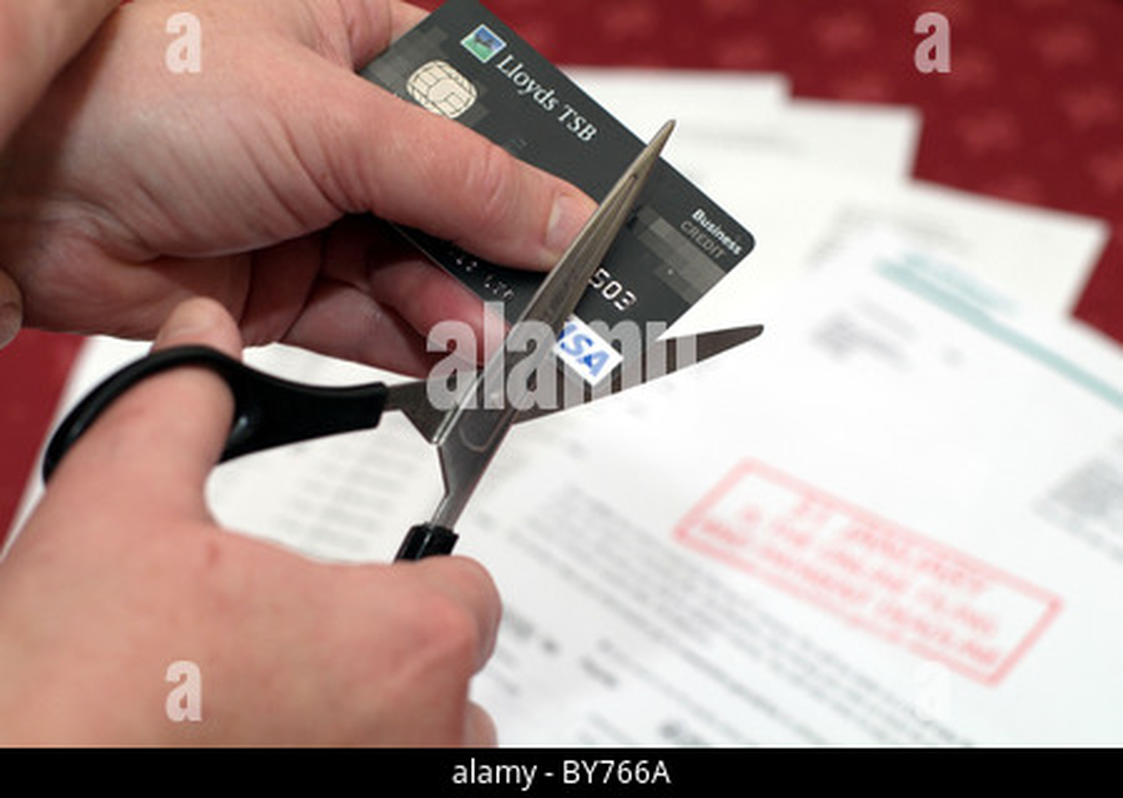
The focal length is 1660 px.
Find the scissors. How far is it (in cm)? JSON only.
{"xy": [442, 427], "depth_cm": 37.7}
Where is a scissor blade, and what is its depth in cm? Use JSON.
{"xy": [645, 370], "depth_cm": 39.3}
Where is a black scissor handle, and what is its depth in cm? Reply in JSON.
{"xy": [253, 405], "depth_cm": 34.7}
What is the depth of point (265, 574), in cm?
31.7
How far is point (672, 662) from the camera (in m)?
0.466
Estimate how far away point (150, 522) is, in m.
0.314
